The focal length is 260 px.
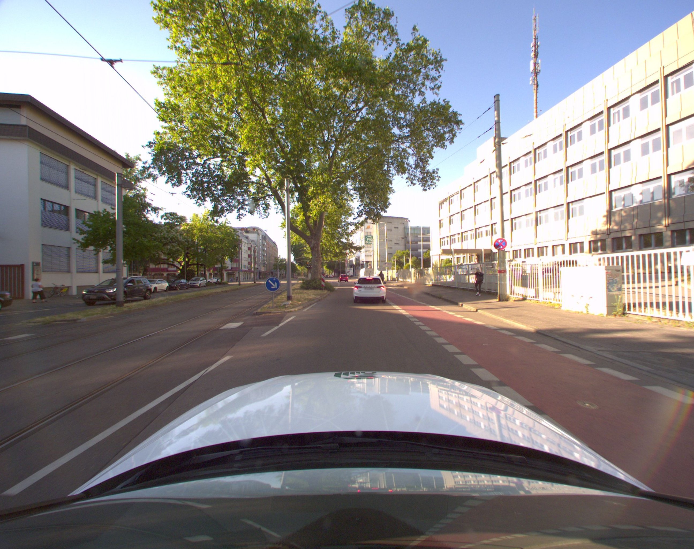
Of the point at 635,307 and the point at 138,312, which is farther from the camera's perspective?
the point at 138,312

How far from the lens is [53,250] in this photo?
73.0 feet

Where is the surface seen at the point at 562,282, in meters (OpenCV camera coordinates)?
(7.76, 0.36, 9.56)

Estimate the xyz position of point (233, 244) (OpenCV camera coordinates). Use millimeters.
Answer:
(-24772, -5829, 54140)

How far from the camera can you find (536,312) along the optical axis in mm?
9206

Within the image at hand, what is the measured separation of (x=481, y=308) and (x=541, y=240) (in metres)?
35.2

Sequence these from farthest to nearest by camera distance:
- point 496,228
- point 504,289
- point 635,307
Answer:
point 496,228, point 504,289, point 635,307

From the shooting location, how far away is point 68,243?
929 inches

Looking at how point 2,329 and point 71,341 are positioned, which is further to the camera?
point 2,329

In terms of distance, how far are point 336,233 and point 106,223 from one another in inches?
928

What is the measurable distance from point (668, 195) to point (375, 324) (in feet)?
114

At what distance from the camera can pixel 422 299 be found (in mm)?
16096

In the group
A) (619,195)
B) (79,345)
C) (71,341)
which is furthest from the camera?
(619,195)

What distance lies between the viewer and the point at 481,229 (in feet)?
168

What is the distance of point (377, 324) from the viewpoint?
769 centimetres

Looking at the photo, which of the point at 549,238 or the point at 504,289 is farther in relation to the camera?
the point at 549,238

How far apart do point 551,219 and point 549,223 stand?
64 cm

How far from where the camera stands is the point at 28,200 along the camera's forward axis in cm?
2018

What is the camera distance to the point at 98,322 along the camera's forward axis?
9.34 meters

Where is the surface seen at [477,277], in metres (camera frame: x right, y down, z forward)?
(7.60, 0.28, 15.68)

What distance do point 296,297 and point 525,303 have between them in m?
11.6

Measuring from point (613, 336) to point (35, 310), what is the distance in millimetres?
23983

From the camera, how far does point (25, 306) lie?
52.1 feet
